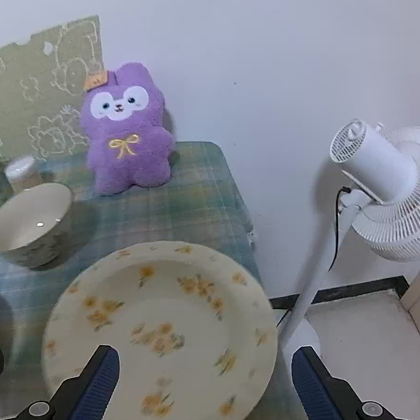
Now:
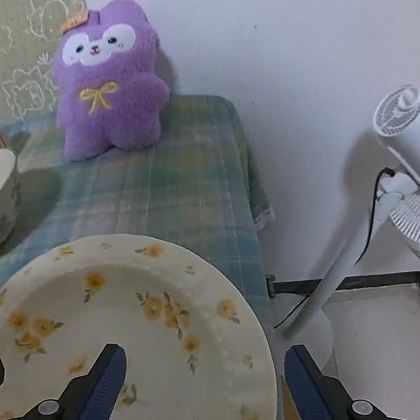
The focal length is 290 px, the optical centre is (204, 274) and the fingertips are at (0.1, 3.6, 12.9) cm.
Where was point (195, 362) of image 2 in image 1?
[221, 315]
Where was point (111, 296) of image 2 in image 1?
[158, 281]
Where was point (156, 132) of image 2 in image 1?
[167, 173]
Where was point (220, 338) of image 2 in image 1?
[236, 295]
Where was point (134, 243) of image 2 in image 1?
[172, 246]
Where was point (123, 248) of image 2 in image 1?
[165, 249]
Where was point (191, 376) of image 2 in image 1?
[219, 323]
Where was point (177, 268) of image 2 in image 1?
[203, 258]
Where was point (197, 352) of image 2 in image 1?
[222, 308]
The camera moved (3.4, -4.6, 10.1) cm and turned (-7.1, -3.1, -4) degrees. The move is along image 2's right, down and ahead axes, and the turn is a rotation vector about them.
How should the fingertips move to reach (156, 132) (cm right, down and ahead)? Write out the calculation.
Match in image 1: (167, 173)
Lens distortion: too large to triangulate
Depth ≈ 29.6 cm
Right of the camera ≈ -5.4 cm
Down from the camera ≈ -16.0 cm
From the fingertips = (right, down, depth) - fingertips = (-5.4, -16.0, 29.6) - (0.1, 3.6, 12.9) = (-5.5, -19.6, 16.7) cm
Would the fingertips close on that exact spot? no
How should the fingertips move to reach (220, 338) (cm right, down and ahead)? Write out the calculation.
Match in image 1: (236, 295)
Lens distortion: small
Without the rotation = (236, 295) rotated by (7.1, 3.1, 4) degrees = (252, 262)
Disparity in y = 262 - 338 = -76 px
Pixels from centre = 262 - 274 = -12 px
Depth = (focal length · move down - pixels from centre · move ahead) / disparity = (290 · (-4.6) - (-12) · 10.1) / (-76) = (-1334 - (-121.2)) / (-76) = -1212.8 / (-76) = 16.0 cm
Right of the camera = (x - centre x) · depth / focal length = (220 - 204) · 16.0 / 290 = 0.9 cm
Down from the camera = (y - centre y) · depth / focal length = (338 - 274) · 16.0 / 290 = 3.5 cm
From the fingertips = (right, down, depth) - fingertips = (0.9, 3.5, 16.0) - (0.1, 3.6, 12.9) = (0.8, -0.1, 3.1) cm
Would the fingertips close on that exact spot? no
